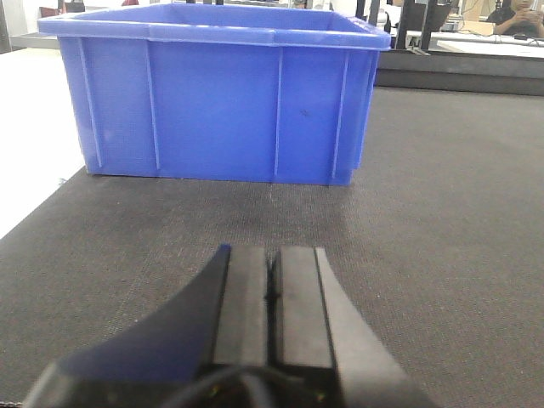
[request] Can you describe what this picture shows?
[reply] A gripper points across a dark, flat surface toward a blue plastic bin, with part of a person visible in the background at the top right.
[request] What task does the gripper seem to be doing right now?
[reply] None clear; its jaws look empty
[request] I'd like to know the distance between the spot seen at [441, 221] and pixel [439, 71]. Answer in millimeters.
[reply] 691
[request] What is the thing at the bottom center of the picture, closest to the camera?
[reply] The gripper's jaws
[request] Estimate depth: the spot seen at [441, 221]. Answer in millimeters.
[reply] 430
